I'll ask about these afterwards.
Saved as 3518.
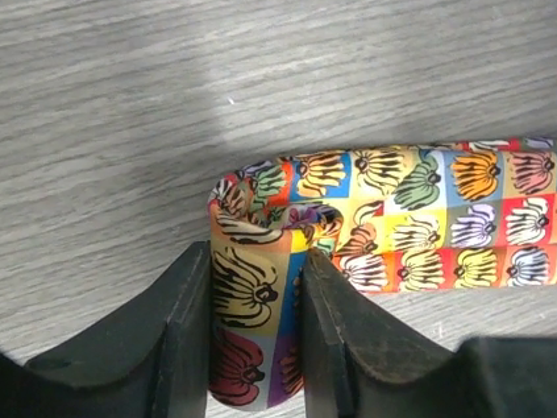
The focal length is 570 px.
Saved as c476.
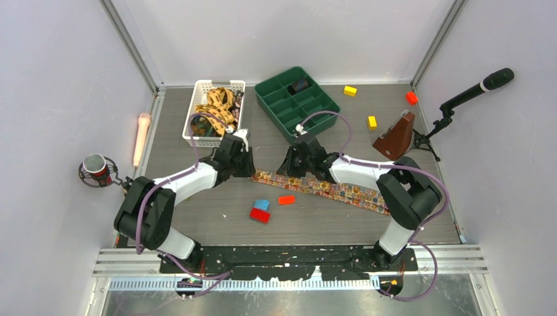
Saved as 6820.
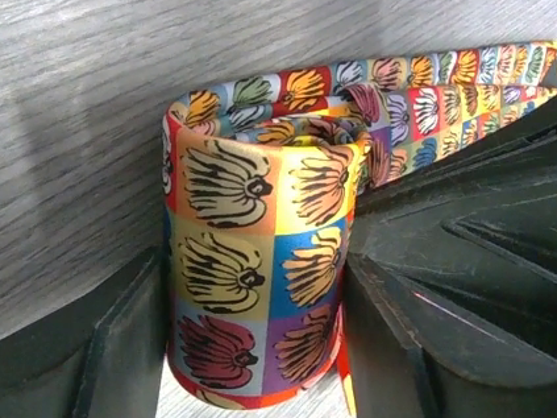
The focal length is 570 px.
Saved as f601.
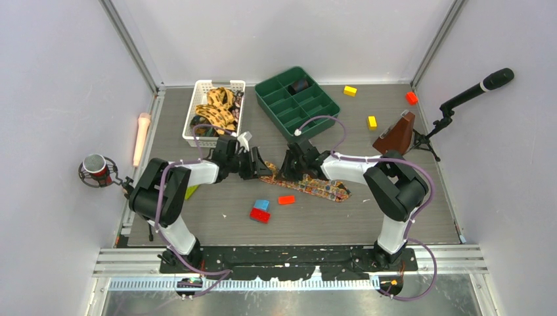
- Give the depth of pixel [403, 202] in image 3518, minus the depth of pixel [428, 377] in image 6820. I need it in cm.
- 11.2 cm
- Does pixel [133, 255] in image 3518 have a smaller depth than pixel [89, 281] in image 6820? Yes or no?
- No
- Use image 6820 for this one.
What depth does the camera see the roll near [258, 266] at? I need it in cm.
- 11.5 cm
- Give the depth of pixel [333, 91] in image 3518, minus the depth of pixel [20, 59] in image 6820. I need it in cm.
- 6.5 cm
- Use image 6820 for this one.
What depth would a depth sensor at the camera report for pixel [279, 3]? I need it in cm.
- 16.4 cm
